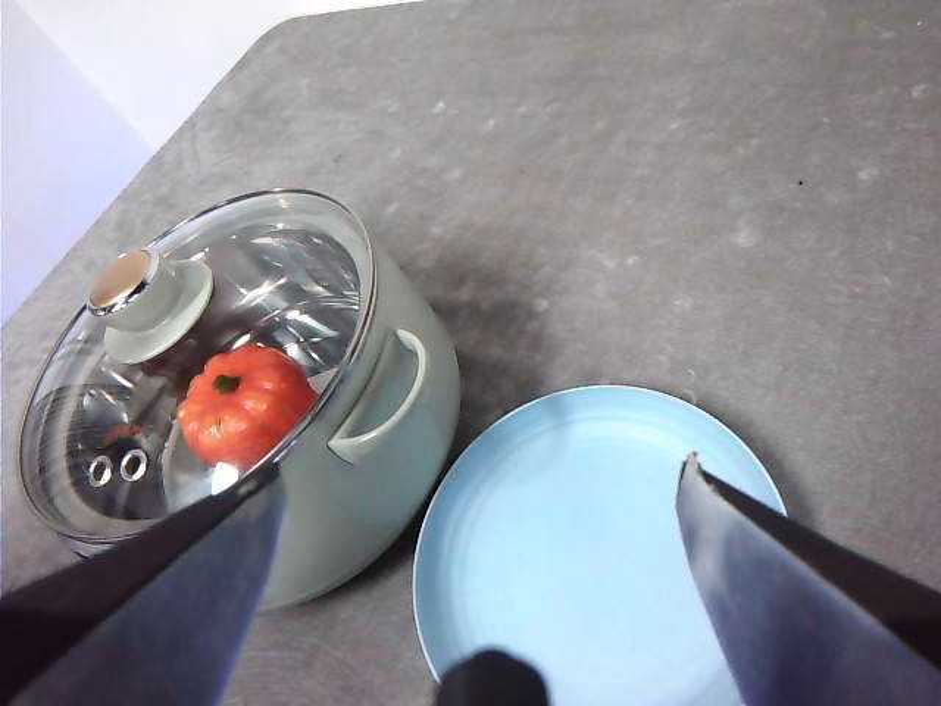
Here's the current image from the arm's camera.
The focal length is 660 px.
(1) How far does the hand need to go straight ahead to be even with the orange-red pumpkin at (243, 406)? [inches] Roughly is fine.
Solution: 9 in.
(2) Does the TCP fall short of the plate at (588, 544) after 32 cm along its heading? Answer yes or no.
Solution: No.
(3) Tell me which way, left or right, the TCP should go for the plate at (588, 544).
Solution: Right.
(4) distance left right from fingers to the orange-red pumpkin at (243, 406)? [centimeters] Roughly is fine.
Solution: Left: 14 cm.
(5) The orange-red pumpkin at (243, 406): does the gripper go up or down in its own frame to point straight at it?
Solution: Down.
